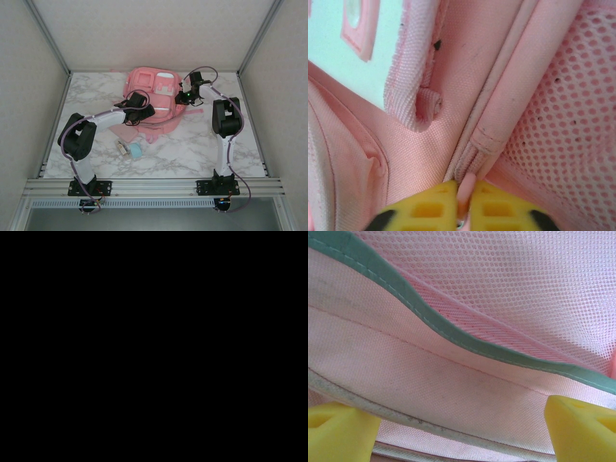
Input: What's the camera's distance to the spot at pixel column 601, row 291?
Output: 103 mm
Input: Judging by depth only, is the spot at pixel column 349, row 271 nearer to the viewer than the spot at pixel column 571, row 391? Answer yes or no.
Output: Yes
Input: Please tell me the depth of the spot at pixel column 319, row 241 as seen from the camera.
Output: 77 mm
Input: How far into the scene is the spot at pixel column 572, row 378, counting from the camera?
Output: 116 mm
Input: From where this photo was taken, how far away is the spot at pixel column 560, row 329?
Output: 105 mm
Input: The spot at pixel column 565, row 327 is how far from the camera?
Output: 105 mm
